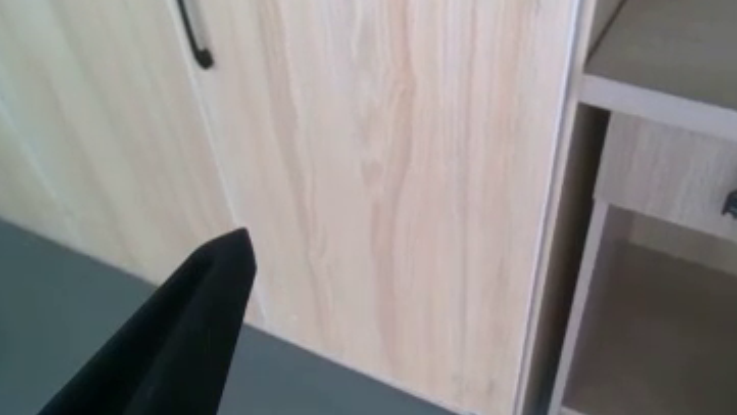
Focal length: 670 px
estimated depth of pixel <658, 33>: 24.1 inches.
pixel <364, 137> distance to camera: 29.6 inches.
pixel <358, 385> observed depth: 44.7 inches.
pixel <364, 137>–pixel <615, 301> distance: 22.3 inches.
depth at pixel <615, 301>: 42.1 inches.
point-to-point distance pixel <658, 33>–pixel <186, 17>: 18.6 inches.
